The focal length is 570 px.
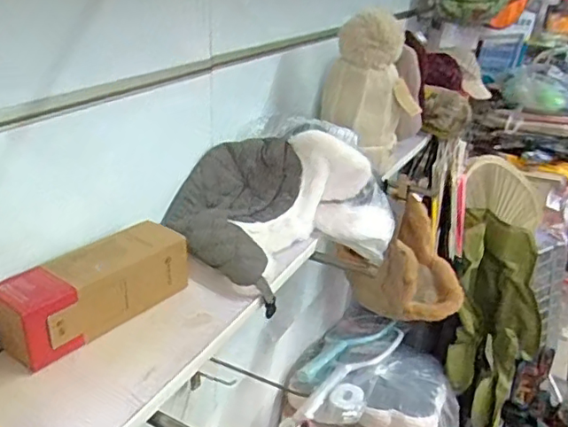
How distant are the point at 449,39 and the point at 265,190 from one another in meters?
1.120

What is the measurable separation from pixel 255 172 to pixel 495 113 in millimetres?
1212

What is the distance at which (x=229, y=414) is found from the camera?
141.1cm

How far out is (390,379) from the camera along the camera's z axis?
1563 millimetres

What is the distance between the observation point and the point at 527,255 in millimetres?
1686

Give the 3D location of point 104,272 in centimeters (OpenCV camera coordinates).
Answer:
(-20.3, 6.6, 64.5)

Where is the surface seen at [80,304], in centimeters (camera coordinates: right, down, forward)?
(-22.1, 9.9, 62.1)

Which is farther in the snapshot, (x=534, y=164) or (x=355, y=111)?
(x=534, y=164)

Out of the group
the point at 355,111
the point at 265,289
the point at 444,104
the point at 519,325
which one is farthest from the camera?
the point at 519,325

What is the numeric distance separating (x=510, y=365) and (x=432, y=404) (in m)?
0.294

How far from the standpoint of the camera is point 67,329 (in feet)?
2.023

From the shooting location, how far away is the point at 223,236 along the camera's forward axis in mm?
794

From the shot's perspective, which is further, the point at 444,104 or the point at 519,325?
the point at 519,325

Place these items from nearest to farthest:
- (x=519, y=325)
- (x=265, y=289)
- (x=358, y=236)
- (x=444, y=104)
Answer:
(x=265, y=289), (x=358, y=236), (x=444, y=104), (x=519, y=325)

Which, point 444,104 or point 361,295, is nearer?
point 361,295

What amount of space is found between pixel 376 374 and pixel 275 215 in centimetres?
87.1

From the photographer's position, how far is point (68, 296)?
0.609 m

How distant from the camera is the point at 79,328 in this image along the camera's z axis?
0.625 meters

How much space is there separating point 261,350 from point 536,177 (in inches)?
41.67

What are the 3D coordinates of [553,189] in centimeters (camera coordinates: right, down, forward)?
(89.9, -8.1, 191.6)

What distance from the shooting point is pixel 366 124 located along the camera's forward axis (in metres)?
1.157

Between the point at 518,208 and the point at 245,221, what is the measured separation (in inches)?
53.09

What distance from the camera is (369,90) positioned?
109.0 centimetres
